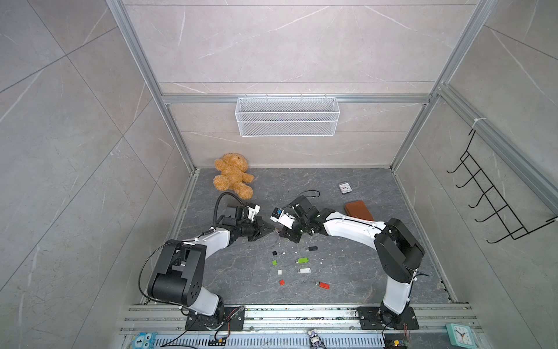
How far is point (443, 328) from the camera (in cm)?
74.4
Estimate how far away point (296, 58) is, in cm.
81.7
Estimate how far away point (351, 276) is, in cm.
85.0
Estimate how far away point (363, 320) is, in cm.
74.4
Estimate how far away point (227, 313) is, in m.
0.753
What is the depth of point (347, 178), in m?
1.186
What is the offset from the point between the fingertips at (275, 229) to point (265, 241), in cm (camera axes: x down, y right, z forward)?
6.9, -4.5, 5.9
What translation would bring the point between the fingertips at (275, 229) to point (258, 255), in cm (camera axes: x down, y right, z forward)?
11.8, -7.2, 2.6
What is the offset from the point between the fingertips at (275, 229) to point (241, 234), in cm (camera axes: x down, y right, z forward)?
0.6, -12.3, -7.8
